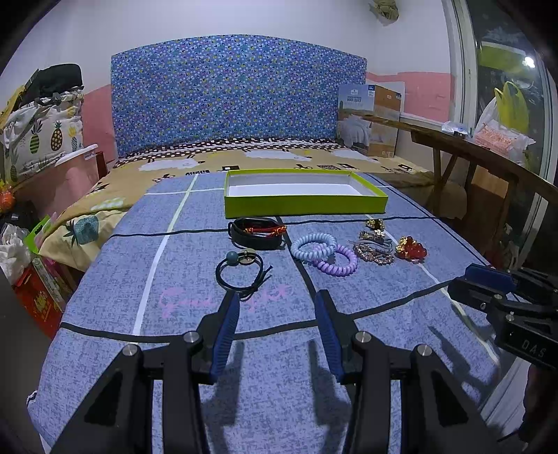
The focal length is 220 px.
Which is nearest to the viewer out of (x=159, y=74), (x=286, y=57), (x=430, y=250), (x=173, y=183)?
(x=430, y=250)

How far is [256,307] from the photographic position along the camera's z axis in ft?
0.57

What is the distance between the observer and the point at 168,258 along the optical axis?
0.730 feet

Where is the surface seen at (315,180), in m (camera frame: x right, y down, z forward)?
(0.088, -0.133, 0.457)

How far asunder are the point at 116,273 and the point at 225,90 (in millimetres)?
1439

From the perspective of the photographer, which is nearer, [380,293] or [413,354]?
[413,354]

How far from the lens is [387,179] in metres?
0.77

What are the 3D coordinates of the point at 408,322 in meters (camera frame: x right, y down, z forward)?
(0.121, 0.074, 0.158)

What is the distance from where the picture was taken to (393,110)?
44.64 inches

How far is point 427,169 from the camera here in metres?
1.12

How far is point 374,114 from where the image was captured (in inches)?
43.79

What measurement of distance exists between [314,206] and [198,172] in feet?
1.97

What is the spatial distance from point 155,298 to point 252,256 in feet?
0.36

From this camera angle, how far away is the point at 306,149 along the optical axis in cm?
128.4

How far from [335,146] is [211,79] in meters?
1.01

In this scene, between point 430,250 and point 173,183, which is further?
point 173,183

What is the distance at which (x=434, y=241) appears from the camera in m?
0.28
